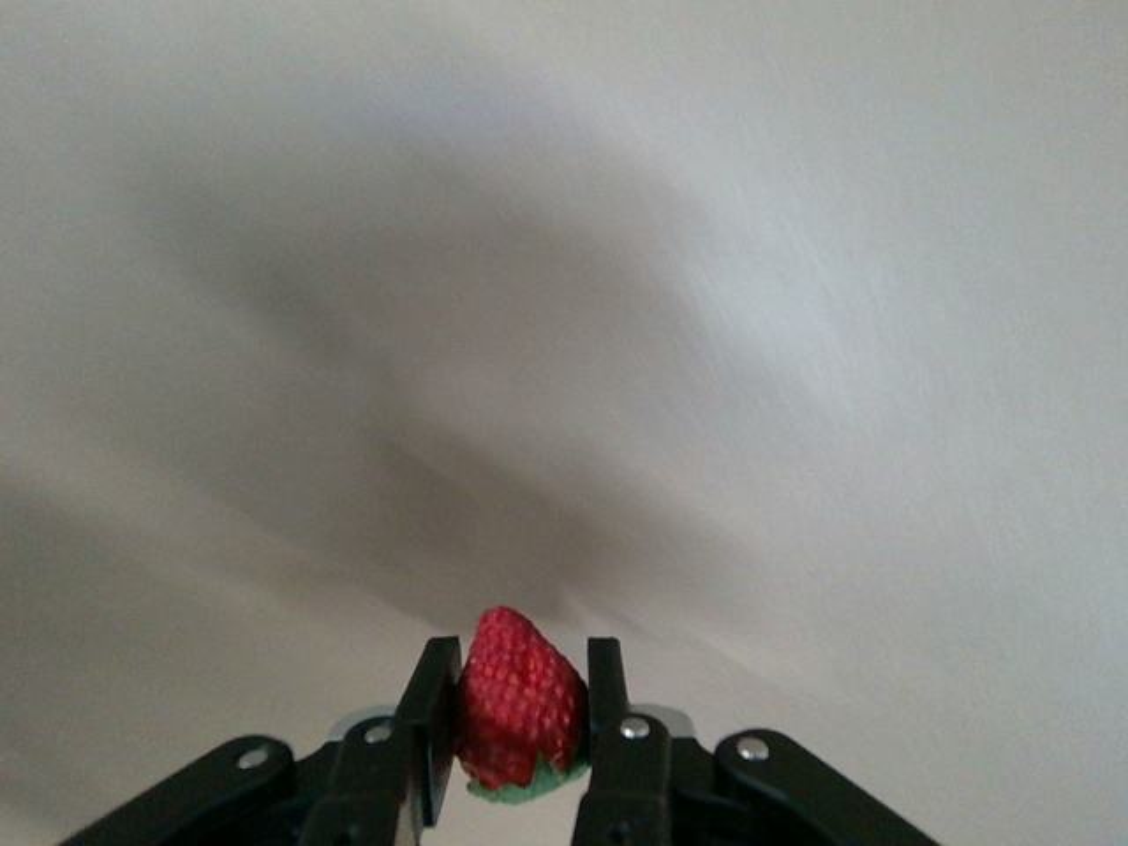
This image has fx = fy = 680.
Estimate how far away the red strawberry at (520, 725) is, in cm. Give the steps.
Real size ≈ 3.1 cm
Edge pixels: (518, 784), (525, 619)
Size in pixels = √((525 − 518)² + (784 − 619)²) = 165 px
Distance = focal length × real size ÷ size in pixels = 680 × 3.1 ÷ 165 = 12.8 cm
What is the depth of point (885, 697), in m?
0.191
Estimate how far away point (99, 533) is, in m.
0.189
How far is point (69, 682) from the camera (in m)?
0.202
